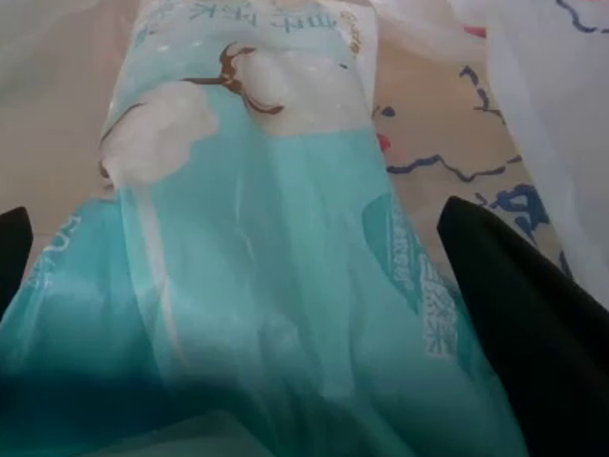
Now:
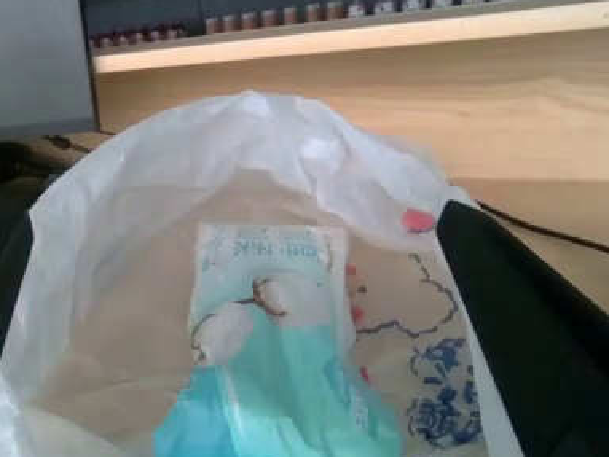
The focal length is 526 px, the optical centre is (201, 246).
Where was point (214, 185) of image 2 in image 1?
out of view
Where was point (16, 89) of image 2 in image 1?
out of view
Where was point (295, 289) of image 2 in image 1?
[300, 70]
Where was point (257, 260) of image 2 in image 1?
[231, 26]
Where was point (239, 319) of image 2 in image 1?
[190, 108]
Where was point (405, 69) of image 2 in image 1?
out of view
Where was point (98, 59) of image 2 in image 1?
out of view
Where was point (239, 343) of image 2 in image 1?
[184, 154]
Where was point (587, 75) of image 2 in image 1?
out of view
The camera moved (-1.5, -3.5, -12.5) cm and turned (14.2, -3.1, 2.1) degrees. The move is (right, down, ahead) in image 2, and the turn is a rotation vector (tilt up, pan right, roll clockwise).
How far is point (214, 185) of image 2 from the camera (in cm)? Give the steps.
Same point in image 1: out of view, so can't triangulate
Estimated depth ≈ 35.7 cm
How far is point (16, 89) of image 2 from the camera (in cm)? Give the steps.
Same point in image 1: out of view, so can't triangulate
Estimated depth ≈ 60.2 cm
